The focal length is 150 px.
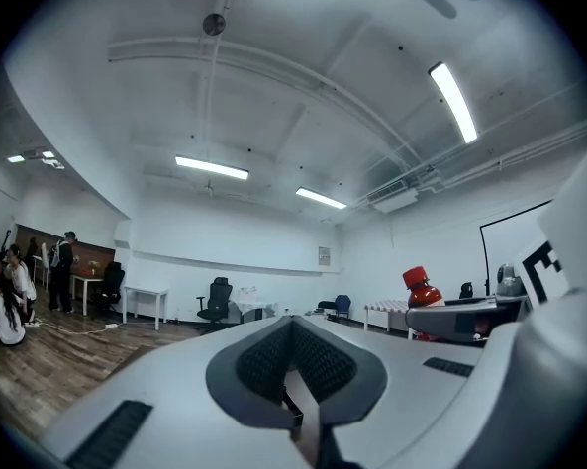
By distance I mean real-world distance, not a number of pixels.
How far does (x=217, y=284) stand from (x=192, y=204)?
211.6 centimetres

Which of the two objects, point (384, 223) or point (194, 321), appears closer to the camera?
point (194, 321)

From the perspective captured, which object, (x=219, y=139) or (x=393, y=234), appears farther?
(x=393, y=234)

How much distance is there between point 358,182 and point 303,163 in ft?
4.949

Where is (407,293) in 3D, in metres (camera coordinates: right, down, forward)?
(2.681, 1.358, 2.886)

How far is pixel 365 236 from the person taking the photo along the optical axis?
14.149ft

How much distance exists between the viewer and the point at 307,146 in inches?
104.34

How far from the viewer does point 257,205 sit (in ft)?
13.616

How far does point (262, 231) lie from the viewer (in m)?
4.055

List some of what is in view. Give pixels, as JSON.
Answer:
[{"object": "bottle", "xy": [423, 289]}]

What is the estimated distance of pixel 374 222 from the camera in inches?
162.92

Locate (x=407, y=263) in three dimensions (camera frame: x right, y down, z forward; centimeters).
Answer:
(274.1, 68.0, 307.4)

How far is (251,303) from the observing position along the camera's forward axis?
102.59 inches

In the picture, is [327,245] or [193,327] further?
[327,245]

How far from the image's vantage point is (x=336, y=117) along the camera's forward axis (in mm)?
1982

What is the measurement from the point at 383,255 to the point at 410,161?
7.913 ft

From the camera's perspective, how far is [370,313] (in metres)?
3.547

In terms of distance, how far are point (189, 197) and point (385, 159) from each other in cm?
468.8
